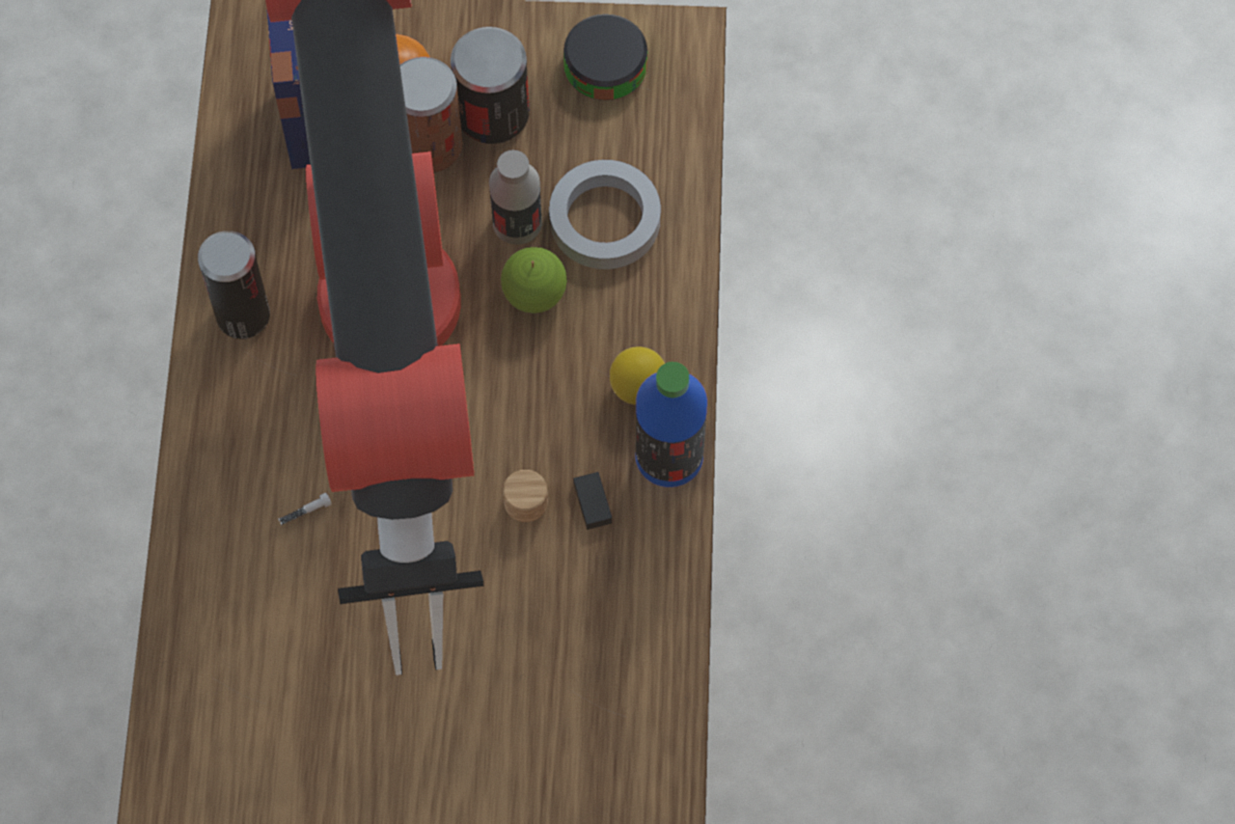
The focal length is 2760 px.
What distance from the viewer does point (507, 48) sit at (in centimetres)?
268.8

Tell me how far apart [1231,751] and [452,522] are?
1139 millimetres

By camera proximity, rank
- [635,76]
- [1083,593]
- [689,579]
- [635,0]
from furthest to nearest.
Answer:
[635,0]
[1083,593]
[635,76]
[689,579]

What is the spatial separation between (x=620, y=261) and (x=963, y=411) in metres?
0.86

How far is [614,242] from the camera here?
8.855 feet

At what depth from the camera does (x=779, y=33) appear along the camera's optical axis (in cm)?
365.9

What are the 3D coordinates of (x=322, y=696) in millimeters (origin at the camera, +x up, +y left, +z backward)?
(-262, 271, -2537)

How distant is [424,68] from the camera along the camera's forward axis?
266.6 cm

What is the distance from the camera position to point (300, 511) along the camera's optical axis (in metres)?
2.60

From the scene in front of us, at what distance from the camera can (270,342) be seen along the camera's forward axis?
105.60 inches

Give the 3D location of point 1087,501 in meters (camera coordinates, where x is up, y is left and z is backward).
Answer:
(-0.110, -0.579, -3.389)

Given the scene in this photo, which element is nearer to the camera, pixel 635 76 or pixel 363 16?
pixel 363 16

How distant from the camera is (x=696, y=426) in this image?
2.51m

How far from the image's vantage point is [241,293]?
2.59 metres

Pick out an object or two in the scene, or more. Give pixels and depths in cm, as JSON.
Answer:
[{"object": "bottle", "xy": [515, 199], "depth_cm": 264.4}, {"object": "can", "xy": [234, 285], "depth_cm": 257.3}]

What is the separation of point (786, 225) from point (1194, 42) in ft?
2.01

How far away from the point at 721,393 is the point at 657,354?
823 millimetres

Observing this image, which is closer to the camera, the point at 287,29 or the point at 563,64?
the point at 287,29
